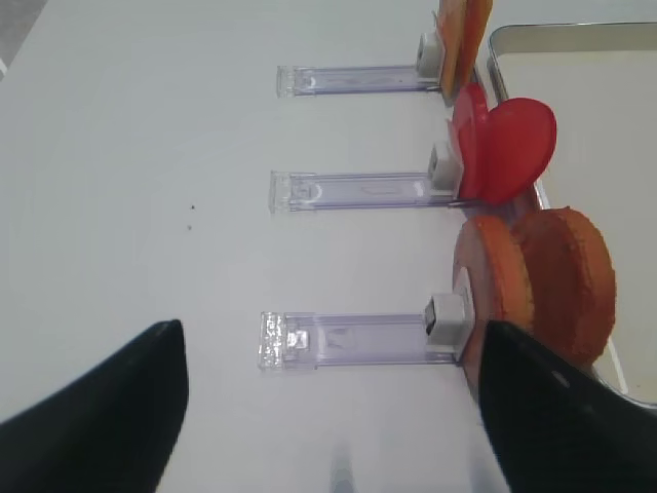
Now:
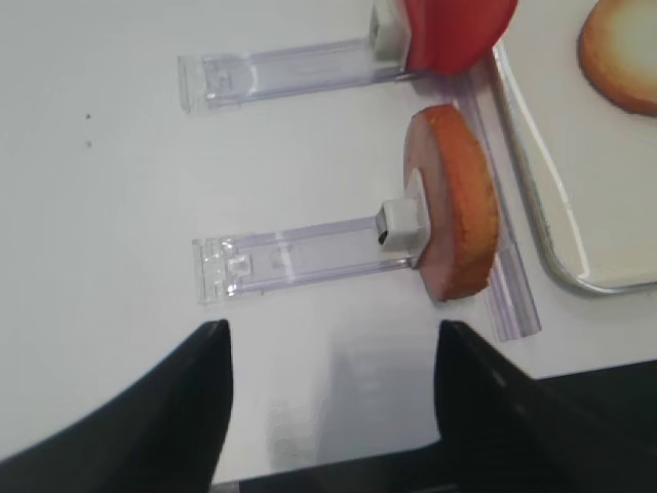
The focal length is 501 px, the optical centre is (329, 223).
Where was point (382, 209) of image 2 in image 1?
[431, 300]
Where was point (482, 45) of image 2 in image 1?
[525, 182]
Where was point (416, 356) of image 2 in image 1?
[454, 448]
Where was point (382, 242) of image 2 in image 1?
[429, 333]
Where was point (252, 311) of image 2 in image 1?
[304, 383]
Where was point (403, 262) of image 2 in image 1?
[448, 357]
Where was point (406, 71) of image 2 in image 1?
[458, 199]
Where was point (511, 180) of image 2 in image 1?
hidden
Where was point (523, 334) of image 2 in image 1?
hidden
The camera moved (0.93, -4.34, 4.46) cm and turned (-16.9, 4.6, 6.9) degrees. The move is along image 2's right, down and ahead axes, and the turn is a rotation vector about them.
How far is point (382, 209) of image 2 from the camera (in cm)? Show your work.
In image 1: (431, 300)
Lens distortion: small
Corrected for the turn = (431, 300) rotated by (16.9, -4.6, -6.9) degrees = (389, 141)
Disparity in y = 141 - 209 = -68 px
Pixels from centre = 141 - 223 = -82 px
Depth = (focal length * move down - pixels from centre * move ahead) / disparity = (501 * (-4.34) - (-82) * 4.46) / (-68) = (-2174.34 - (-365.72)) / (-68) = -1808.62 / (-68) = 26.6 cm
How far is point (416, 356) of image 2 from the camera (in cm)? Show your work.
In image 1: (454, 448)
Lens distortion: small
Corrected for the turn = (454, 448) rotated by (16.9, -4.6, -6.9) degrees = (419, 273)
Disparity in y = 273 - 356 = -83 px
Pixels from centre = 273 - 223 = 50 px
Depth = (focal length * move down - pixels from centre * move ahead) / disparity = (501 * (-4.34) - 50 * 4.46) / (-83) = (-2174.34 - 223) / (-83) = -2397.34 / (-83) = 28.9 cm
